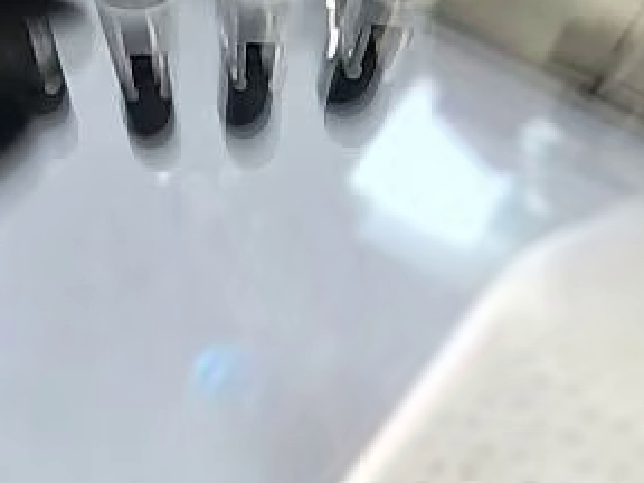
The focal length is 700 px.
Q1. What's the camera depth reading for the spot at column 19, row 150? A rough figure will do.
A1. About 6cm.

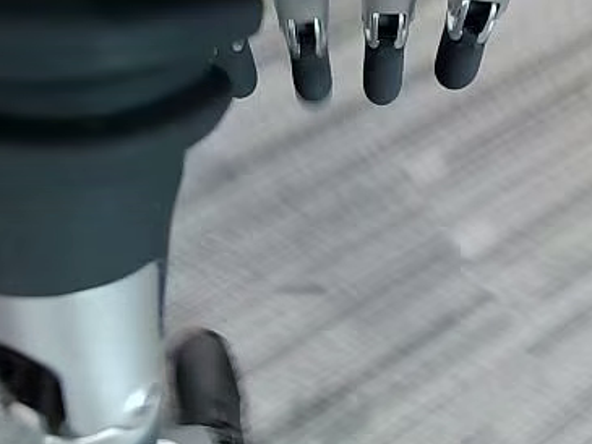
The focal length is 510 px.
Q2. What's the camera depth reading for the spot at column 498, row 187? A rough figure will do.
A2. About 60cm.

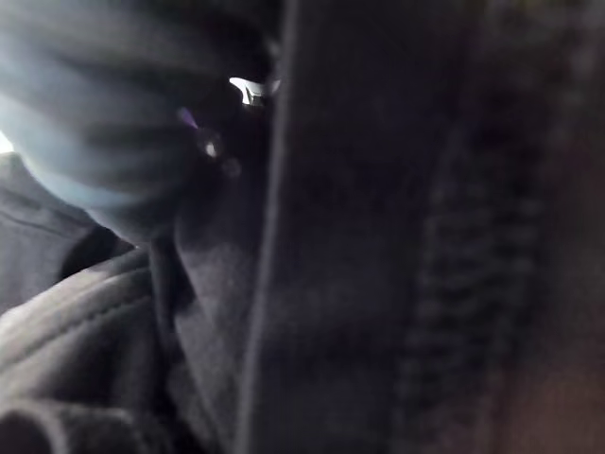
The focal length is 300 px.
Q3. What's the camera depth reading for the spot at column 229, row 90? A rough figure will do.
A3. About 7cm.

